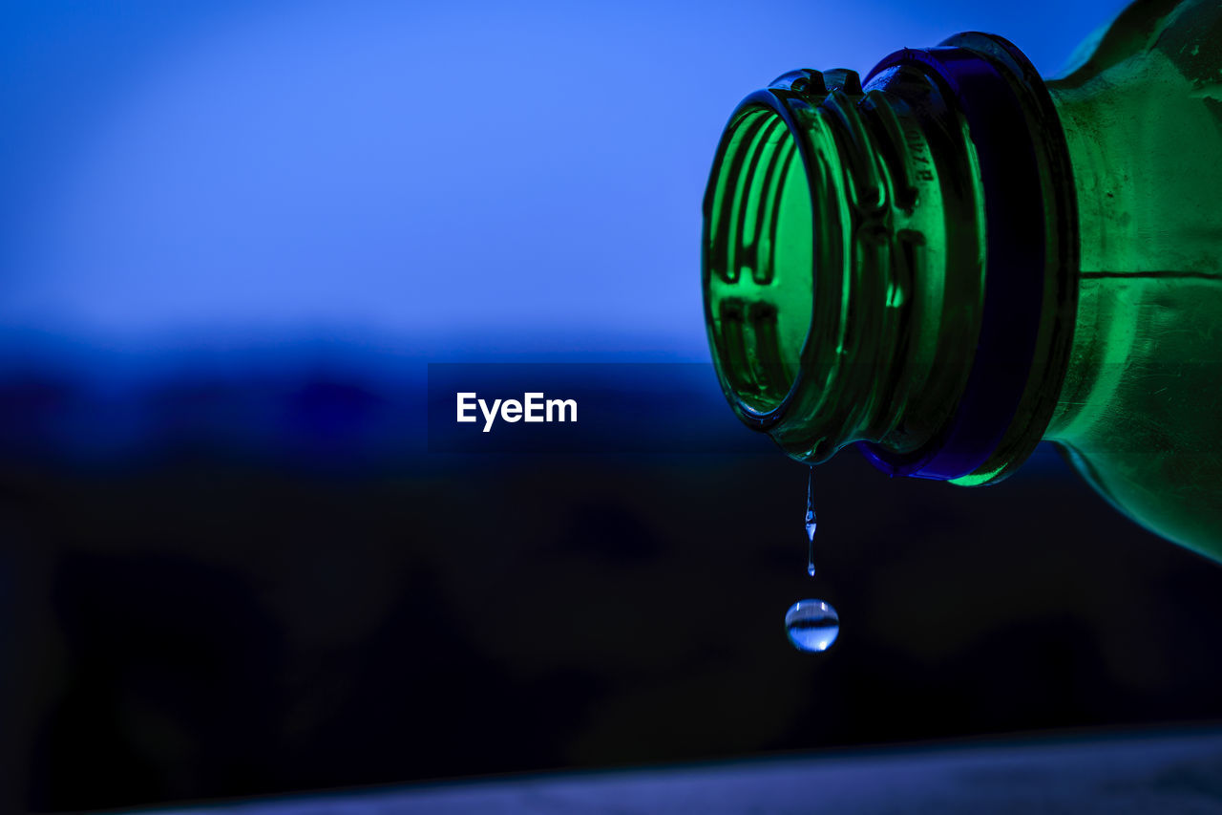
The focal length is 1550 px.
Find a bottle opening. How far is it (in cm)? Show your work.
Pixel: (758, 258)
Opposite edges: (758, 107), (758, 413)
Apparent span = 413 − 107 = 306 px
Real span ≈ 2.1 cm
Depth = focal length × real span ÷ apparent span = 1550 × 2.1 ÷ 306 = 10.6 cm
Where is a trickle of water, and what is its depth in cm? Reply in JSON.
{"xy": [811, 523], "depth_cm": 11.6}
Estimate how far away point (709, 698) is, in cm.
17.3
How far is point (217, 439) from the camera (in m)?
0.162
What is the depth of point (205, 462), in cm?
16.2
